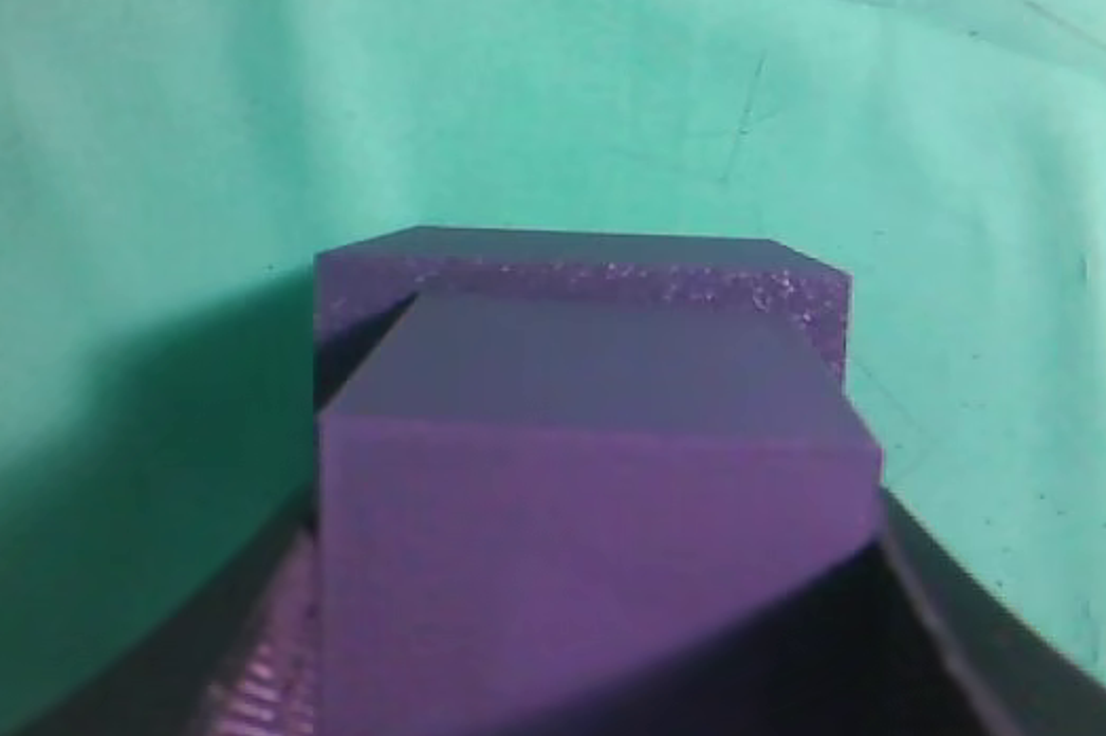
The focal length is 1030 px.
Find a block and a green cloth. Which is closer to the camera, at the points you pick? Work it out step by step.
Block: pixel (580, 498), depth: about 9.4 cm
Green cloth: pixel (937, 47), depth: about 22.8 cm
Compare the depths: 9.4 < 22.8
Answer: block
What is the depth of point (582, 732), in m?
0.097
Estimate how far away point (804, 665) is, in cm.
10.0
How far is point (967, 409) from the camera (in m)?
0.235
